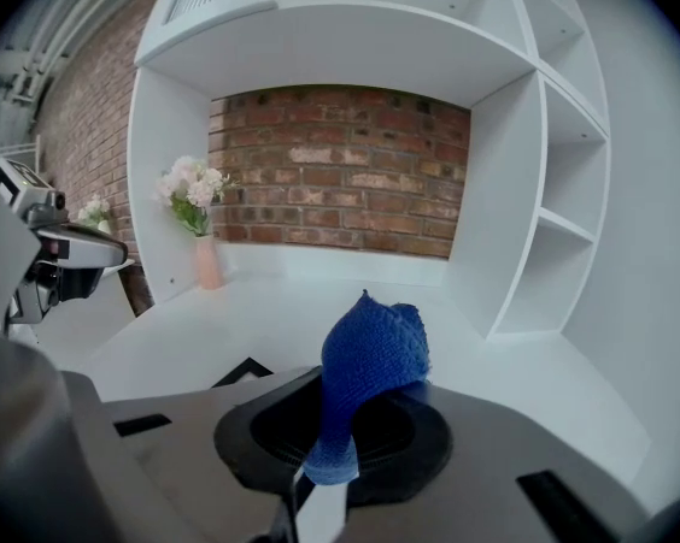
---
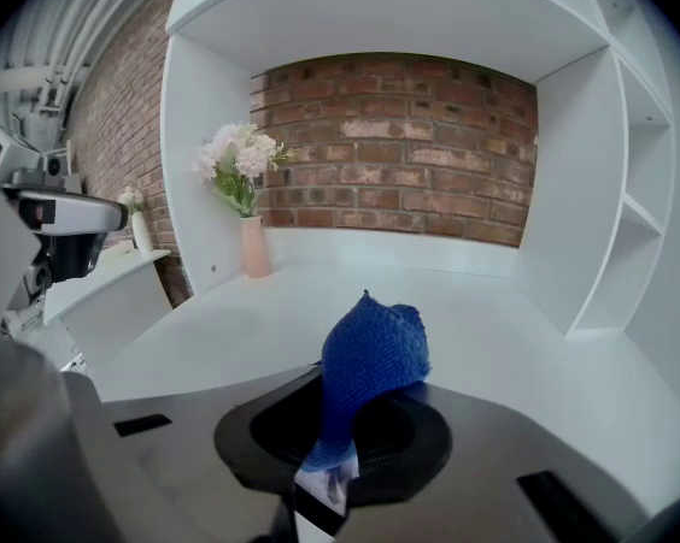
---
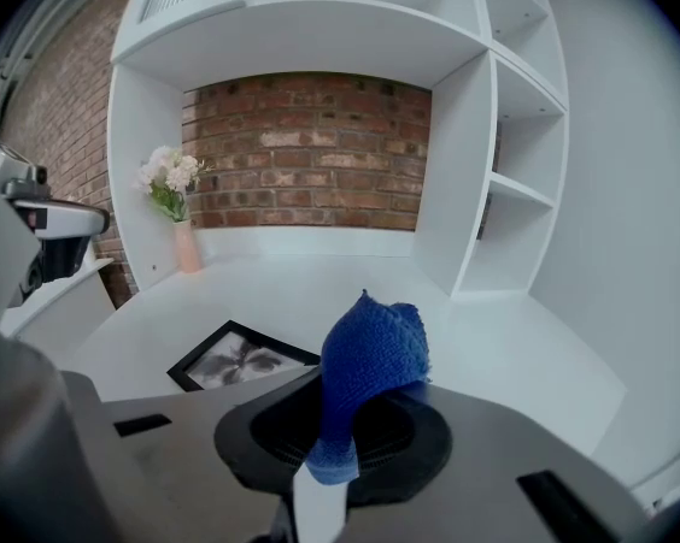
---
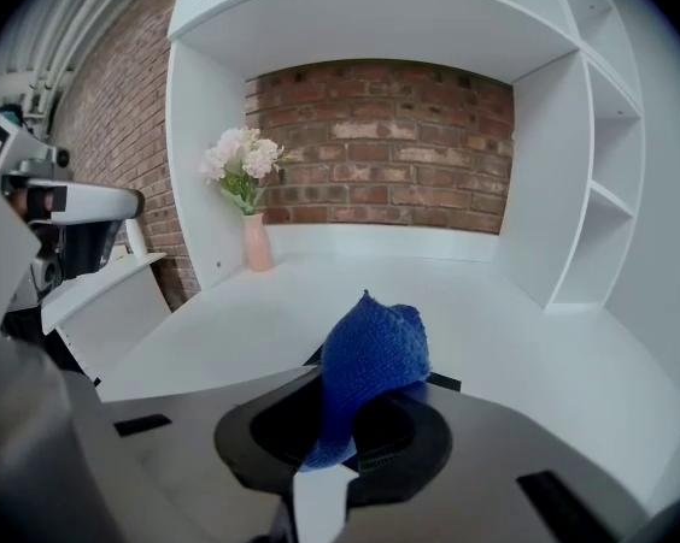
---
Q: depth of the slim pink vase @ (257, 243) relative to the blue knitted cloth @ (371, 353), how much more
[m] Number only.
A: 0.314
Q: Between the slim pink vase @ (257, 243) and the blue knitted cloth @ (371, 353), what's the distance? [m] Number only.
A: 0.384
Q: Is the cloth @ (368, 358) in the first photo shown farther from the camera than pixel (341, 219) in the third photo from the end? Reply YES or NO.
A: NO
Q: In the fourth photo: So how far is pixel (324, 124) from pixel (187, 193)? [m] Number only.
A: 0.390
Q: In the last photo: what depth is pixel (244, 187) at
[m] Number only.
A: 0.306
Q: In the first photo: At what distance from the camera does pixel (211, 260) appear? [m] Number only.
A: 0.382
